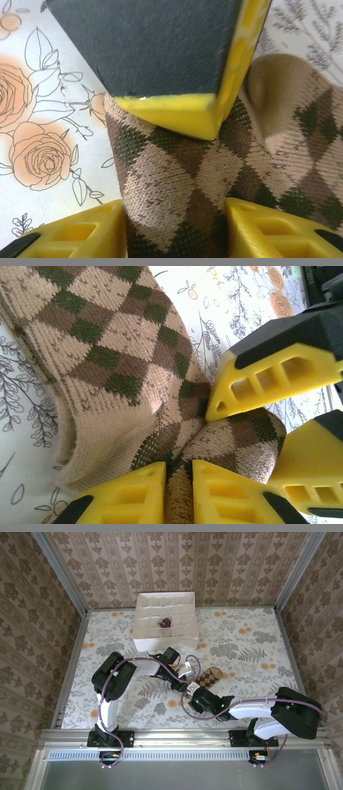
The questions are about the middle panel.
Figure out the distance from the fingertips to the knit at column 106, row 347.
Roughly 6.2 cm
